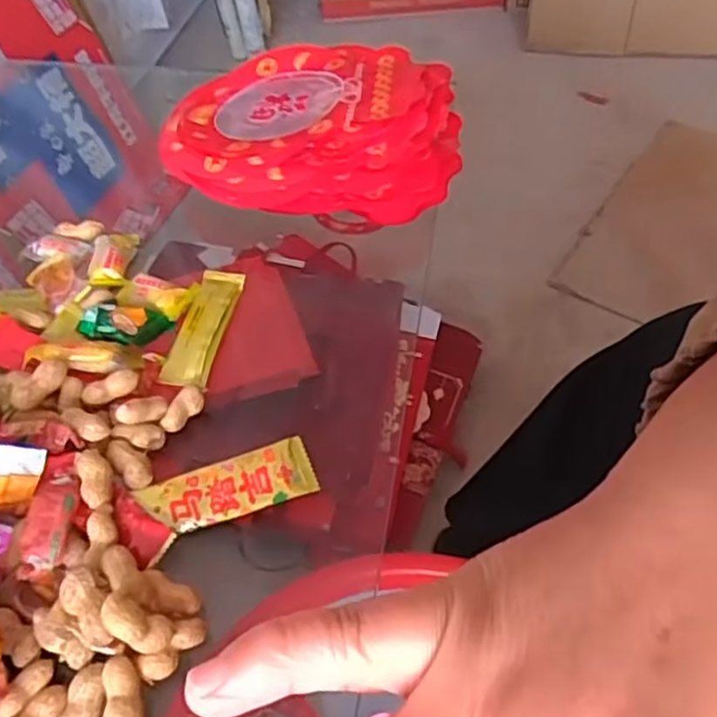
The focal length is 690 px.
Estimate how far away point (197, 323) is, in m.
0.46
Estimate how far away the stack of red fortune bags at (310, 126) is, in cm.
57.4
